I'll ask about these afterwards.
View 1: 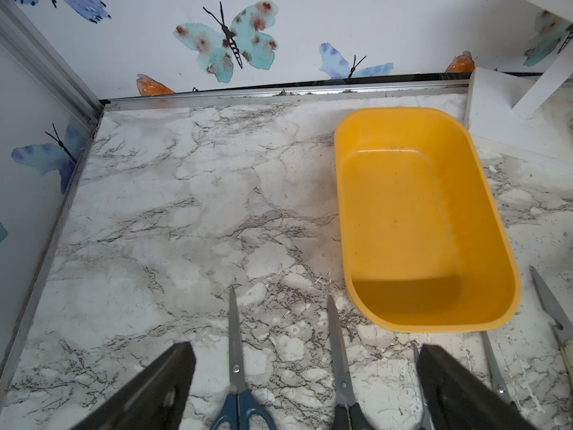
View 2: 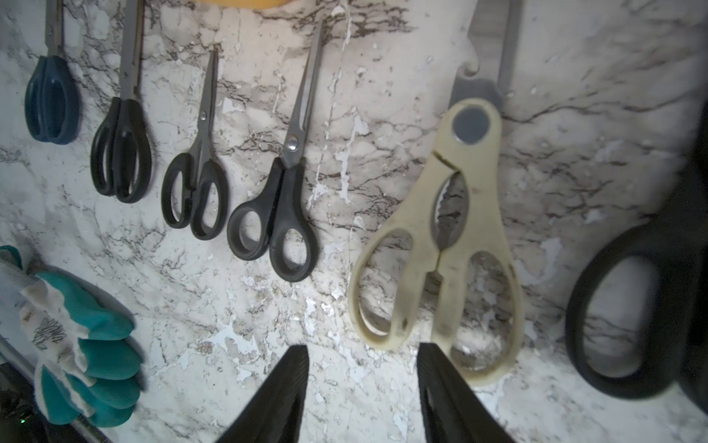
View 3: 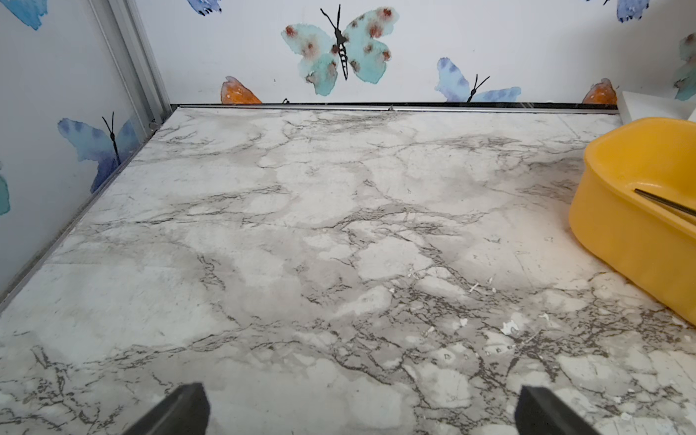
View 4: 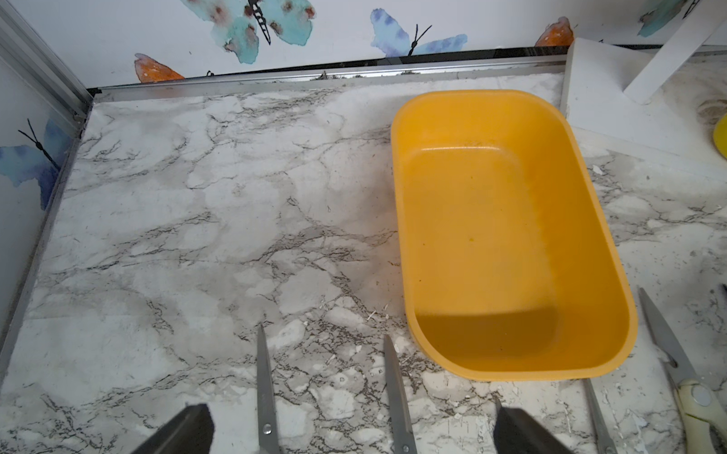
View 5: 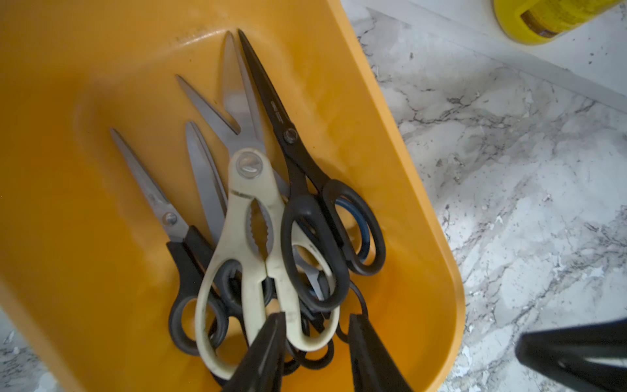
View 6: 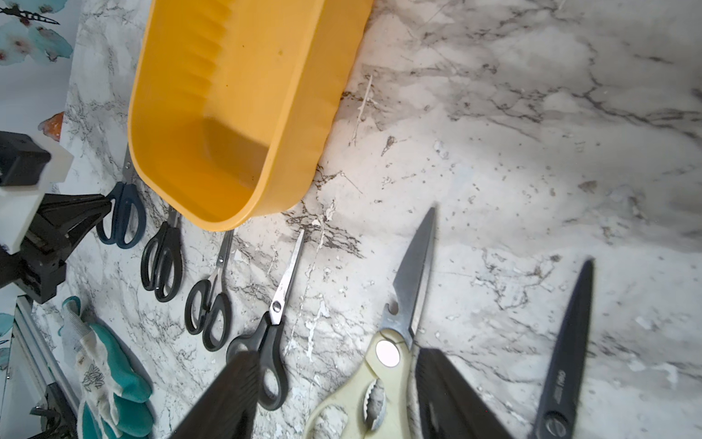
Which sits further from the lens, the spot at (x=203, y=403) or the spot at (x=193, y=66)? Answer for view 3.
spot at (x=193, y=66)

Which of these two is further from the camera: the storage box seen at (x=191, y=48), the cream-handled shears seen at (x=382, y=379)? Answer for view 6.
storage box

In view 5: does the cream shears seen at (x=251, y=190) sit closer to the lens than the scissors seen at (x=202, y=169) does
Yes.

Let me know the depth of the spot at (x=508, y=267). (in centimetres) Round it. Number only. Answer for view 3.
25

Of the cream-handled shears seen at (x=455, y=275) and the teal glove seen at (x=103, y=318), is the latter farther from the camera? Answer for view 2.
Yes.

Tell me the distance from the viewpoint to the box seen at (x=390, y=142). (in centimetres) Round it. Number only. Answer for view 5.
10

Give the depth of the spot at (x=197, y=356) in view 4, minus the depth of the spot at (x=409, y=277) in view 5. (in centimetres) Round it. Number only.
13

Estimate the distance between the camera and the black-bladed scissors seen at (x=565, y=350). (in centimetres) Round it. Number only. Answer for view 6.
16

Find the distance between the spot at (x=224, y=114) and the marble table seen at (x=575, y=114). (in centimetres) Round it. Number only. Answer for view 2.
19

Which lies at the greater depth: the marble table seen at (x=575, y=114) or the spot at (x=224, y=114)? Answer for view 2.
spot at (x=224, y=114)

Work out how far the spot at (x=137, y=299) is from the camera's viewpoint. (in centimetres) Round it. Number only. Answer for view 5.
12

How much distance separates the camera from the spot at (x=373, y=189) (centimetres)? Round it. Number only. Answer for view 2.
14

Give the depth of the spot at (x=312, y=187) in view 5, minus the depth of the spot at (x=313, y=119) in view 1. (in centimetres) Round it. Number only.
-25

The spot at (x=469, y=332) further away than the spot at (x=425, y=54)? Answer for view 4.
No.

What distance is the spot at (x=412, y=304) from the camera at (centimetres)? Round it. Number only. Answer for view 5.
13

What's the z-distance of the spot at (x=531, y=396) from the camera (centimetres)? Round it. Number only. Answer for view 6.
17

